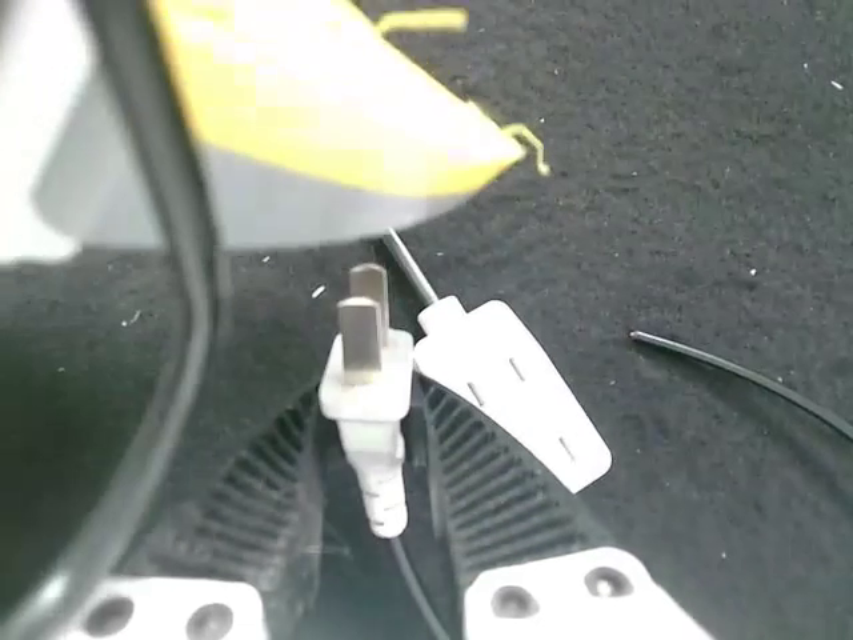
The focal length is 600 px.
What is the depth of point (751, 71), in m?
0.20
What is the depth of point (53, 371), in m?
0.15
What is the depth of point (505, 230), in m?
0.17
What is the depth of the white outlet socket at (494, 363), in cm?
14.7
